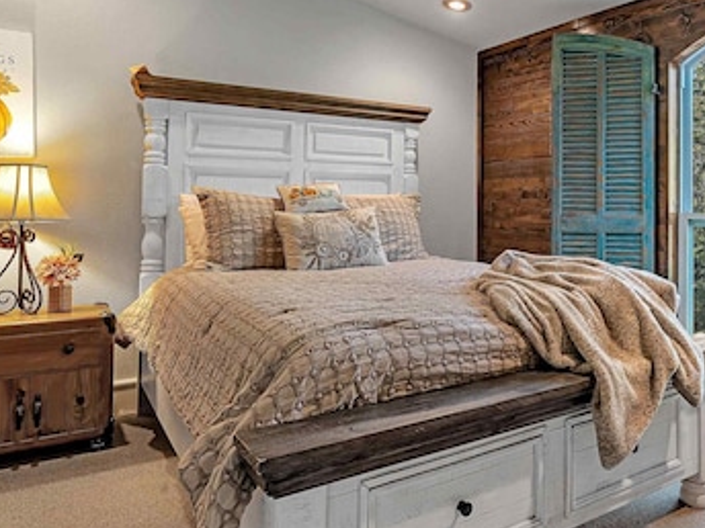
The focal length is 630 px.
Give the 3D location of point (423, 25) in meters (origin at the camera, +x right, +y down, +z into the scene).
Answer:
(0.50, -1.67, 4.27)

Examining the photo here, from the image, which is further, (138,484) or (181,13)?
(181,13)

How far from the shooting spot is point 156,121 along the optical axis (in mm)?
3540

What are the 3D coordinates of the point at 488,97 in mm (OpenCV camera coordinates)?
(1007, -1234, 4465)

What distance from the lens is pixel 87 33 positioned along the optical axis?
3542 mm

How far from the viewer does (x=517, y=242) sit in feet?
13.7

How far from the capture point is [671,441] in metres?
2.13

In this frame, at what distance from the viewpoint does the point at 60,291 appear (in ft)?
10.6

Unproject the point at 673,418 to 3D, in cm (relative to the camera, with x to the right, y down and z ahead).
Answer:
(115, 56, 212)

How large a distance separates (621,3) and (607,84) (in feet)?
1.70

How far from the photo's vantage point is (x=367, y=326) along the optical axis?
1.79 meters

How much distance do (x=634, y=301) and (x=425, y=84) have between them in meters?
2.78

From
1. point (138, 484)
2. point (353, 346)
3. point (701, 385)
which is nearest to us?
point (353, 346)

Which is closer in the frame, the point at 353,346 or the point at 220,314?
the point at 353,346

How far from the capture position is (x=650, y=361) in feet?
6.40

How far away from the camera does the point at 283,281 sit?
268 cm

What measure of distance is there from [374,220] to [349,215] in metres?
0.15

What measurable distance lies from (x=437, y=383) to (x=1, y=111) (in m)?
2.72

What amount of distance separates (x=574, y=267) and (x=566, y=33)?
2.10 m

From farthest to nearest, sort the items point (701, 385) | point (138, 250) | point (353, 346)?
point (138, 250)
point (701, 385)
point (353, 346)

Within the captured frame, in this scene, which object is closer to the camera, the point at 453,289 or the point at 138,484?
the point at 453,289

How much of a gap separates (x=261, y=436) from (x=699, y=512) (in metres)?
1.70

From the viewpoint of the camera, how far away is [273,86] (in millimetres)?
3948
